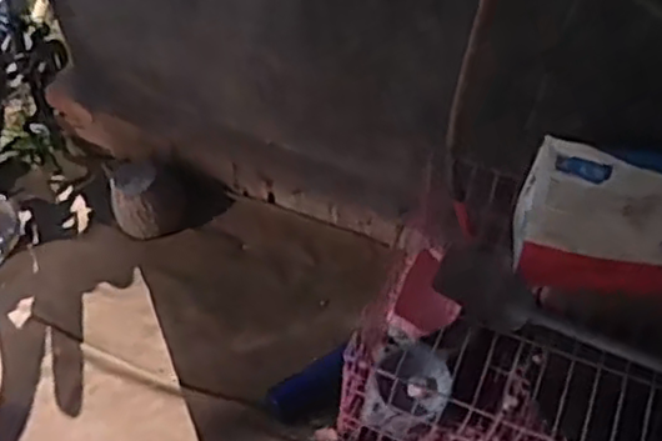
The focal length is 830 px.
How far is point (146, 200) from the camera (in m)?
1.50
